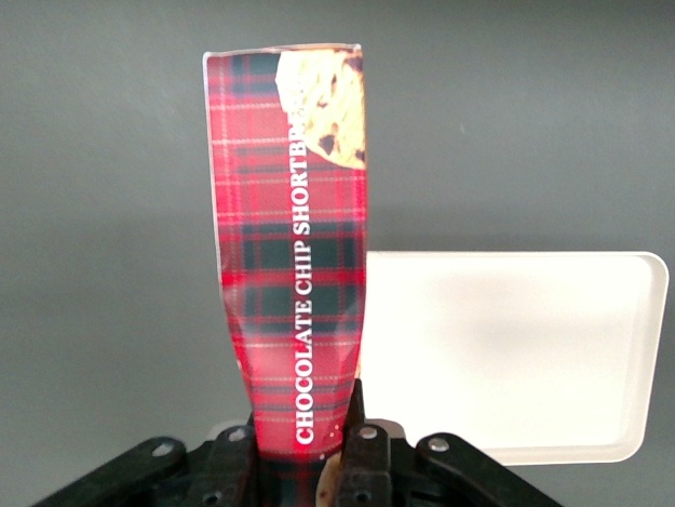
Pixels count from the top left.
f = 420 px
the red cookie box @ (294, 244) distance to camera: 10.8 centimetres
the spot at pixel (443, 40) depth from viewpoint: 43.5 centimetres
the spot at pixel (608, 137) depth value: 45.7 centimetres
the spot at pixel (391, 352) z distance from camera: 49.1 centimetres
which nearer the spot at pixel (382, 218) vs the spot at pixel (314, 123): the spot at pixel (314, 123)
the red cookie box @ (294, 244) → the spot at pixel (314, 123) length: 3.1 centimetres
